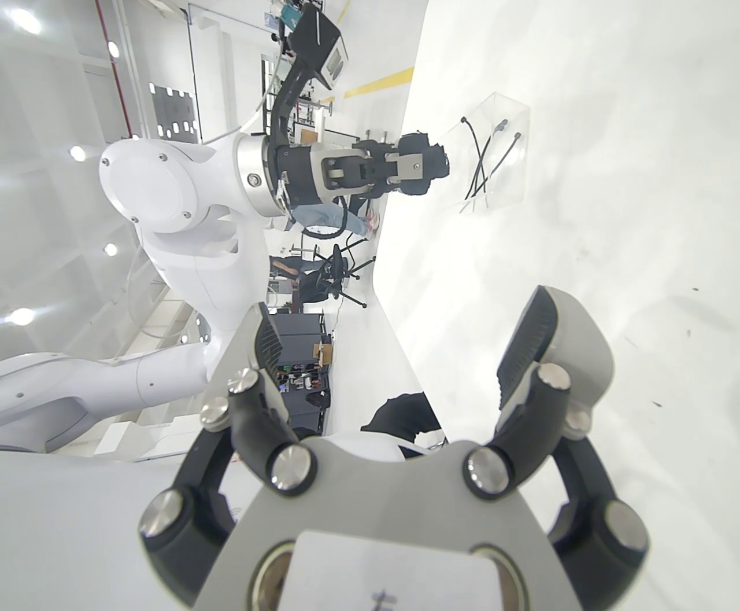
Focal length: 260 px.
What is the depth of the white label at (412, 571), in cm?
4.2
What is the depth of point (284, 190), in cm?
24.1
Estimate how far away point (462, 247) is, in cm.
32.7
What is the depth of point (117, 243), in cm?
478.2
